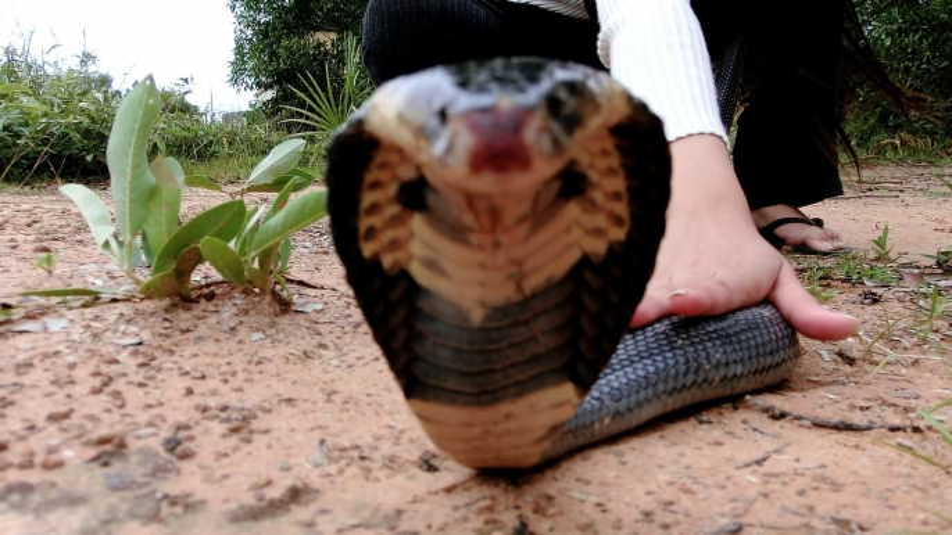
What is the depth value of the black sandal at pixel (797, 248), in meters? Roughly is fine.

1.38 m.

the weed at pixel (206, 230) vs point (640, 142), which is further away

The weed at pixel (206, 230).

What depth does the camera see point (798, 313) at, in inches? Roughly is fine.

34 in.

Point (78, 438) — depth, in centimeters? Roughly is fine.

67 cm.

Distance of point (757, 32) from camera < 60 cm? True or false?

False.

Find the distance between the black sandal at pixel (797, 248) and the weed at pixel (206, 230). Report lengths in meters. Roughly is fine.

0.80 m.

